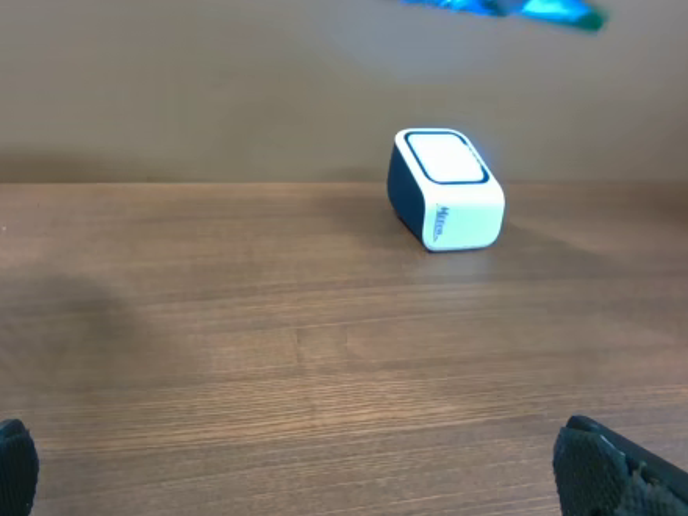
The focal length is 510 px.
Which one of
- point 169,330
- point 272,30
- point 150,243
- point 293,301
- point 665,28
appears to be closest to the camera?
point 169,330

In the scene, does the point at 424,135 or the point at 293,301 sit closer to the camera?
the point at 293,301

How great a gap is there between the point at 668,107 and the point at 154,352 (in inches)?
28.19

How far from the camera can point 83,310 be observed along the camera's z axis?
367 mm

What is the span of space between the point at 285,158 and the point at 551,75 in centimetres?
33.7

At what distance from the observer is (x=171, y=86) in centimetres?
52.9

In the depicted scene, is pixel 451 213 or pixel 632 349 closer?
pixel 632 349

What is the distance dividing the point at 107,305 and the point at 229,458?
171 mm

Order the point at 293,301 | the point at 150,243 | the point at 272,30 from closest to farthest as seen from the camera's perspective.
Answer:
the point at 293,301 → the point at 150,243 → the point at 272,30

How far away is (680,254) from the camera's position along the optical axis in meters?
0.575

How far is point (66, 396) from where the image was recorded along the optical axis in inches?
11.64

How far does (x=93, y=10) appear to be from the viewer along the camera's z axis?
0.473m

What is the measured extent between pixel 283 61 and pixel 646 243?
445 millimetres

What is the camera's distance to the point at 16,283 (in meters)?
0.382

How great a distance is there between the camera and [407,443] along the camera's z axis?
0.993ft

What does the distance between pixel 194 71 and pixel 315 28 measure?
135 millimetres

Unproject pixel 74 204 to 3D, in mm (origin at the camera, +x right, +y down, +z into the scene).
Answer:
(-283, -57, 508)

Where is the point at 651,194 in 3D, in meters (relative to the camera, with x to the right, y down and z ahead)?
(0.413, -0.085, 0.723)

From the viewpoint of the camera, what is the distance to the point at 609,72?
65.6cm

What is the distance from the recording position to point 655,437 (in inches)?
13.21

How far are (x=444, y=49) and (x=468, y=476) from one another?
46.7cm

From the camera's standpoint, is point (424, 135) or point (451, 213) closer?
point (451, 213)

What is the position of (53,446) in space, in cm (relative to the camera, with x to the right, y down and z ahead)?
(-16.1, 10.5, 26.5)
